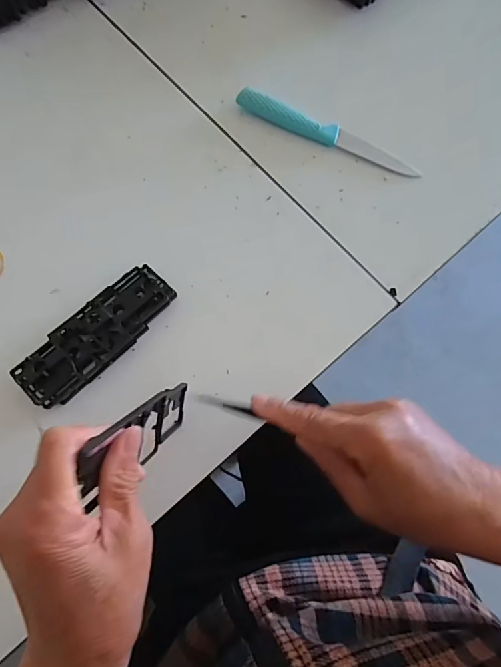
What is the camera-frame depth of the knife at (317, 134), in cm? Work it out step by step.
Edge pixels: (235, 97), (421, 176)
Actual size across the view: about 18.7 cm
Apparent size = sqrt((421 - 235)^2 + (176 - 97)^2) = 202 px
Focal length: about 420 px
Depth = focal length * actual size / apparent size = 420 * 18.7 / 202 = 38.9 cm
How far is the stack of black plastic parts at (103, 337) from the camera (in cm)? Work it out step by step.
Edge pixels: (27, 396), (161, 277)
Actual size across the view: about 13.6 cm
Apparent size = sqrt((161 - 27)^2 + (396 - 277)^2) = 179 px
Depth = focal length * actual size / apparent size = 420 * 13.6 / 179 = 31.9 cm
